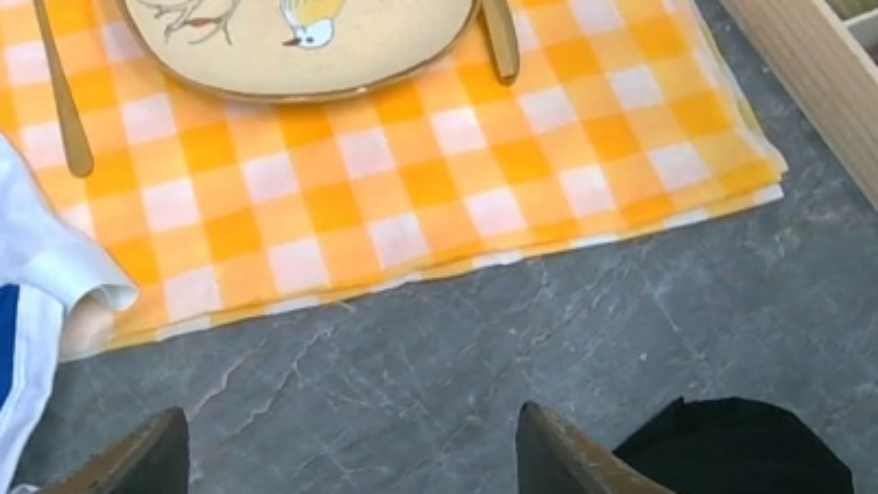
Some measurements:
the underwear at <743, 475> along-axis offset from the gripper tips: 10.4 centimeters.
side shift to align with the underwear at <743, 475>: 16.8 centimeters to the right.
